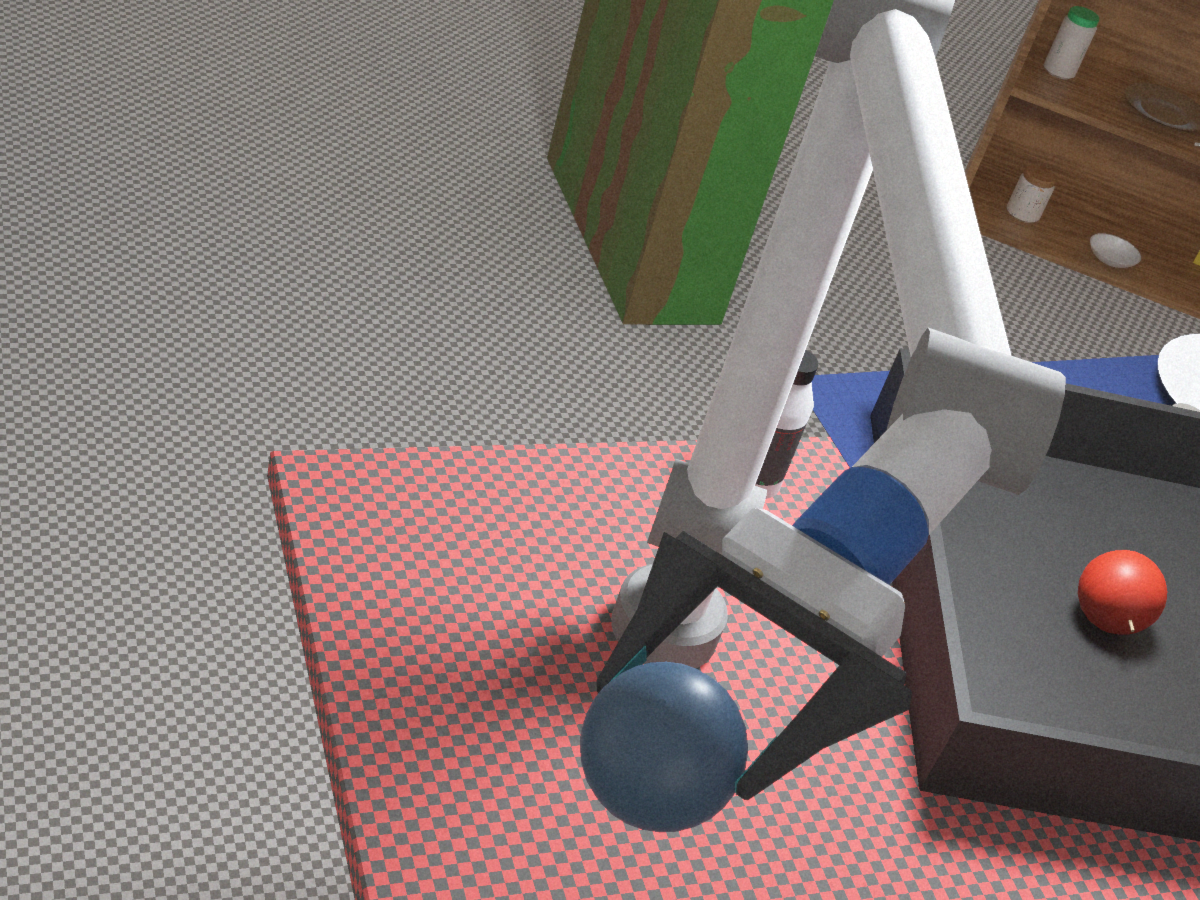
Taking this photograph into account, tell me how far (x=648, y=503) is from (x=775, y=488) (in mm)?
107

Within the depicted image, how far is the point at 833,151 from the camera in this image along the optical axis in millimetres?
971

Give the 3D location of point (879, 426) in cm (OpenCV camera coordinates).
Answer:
(23.4, -2.0, 139.4)

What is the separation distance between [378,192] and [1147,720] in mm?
1942

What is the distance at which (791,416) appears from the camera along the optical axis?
125.8 centimetres

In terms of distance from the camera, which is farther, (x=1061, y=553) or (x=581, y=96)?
(x=581, y=96)

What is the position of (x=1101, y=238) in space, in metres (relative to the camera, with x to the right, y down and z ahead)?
(0.986, -0.416, 3.275)

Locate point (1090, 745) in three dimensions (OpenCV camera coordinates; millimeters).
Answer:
(320, 193, 1088)

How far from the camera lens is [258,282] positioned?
261.5 centimetres

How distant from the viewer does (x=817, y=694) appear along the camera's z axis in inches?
26.18

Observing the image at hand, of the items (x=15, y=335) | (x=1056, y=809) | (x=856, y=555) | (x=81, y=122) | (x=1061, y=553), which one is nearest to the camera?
(x=856, y=555)

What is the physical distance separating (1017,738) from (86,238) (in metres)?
1.93

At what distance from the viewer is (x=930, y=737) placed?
3.688ft

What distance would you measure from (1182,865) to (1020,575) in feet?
0.87

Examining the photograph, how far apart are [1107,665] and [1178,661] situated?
6.5cm

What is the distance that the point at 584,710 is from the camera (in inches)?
43.75

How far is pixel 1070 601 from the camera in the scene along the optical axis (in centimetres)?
130.2

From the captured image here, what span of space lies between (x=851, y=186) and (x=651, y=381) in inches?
66.00

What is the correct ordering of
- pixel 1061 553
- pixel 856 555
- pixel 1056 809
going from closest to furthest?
1. pixel 856 555
2. pixel 1056 809
3. pixel 1061 553

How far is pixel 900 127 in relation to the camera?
2.842 feet

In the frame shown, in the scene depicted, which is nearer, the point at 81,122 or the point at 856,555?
the point at 856,555

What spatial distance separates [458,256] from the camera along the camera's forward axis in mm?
2791
